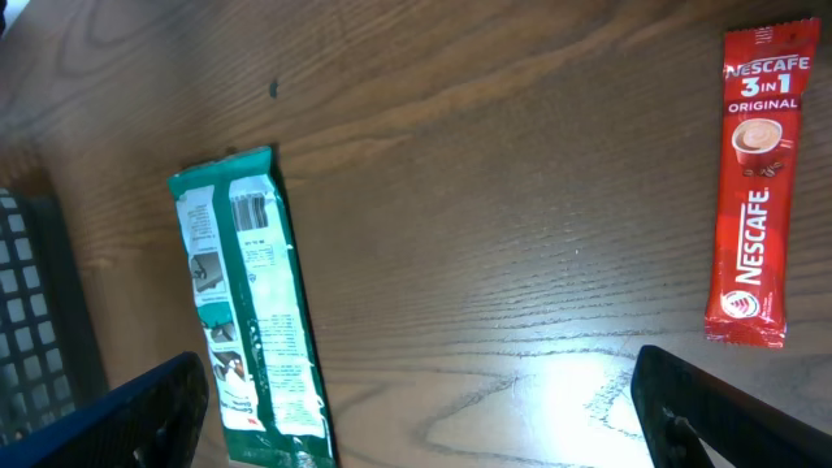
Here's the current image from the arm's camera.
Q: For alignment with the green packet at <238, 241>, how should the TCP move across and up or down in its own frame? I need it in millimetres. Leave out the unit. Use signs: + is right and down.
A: (-158, 94)
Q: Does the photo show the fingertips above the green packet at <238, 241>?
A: no
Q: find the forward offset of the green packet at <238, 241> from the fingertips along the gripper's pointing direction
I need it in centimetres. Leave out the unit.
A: 26.9
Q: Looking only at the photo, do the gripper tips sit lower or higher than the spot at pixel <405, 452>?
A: higher
